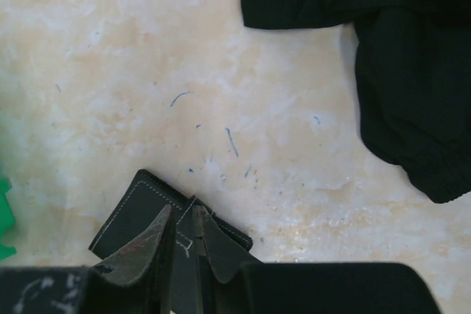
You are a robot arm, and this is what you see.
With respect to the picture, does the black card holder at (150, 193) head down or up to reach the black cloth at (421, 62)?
up

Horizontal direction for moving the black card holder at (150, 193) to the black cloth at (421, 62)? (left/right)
right

